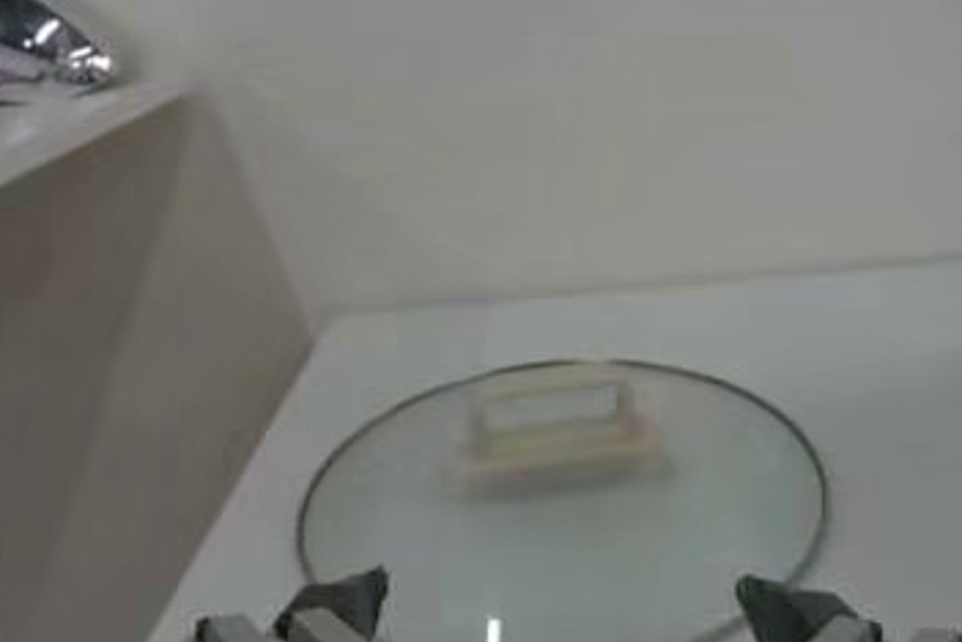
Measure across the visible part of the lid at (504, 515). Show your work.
Real size: about 27.8 cm
Opposite edges: (297, 515), (826, 515)
Apparent size = 826 - 297 = 529 px
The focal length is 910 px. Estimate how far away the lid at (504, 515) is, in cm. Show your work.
Depth = focal length * real size / apparent size = 910 * 27.8 / 529 = 47.8 cm
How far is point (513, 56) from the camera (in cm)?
65.6
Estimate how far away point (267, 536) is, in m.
0.483
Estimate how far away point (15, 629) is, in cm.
92.5
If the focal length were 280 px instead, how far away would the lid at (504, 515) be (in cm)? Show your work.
Depth = focal length * real size / apparent size = 280 * 27.8 / 529 = 14.7 cm
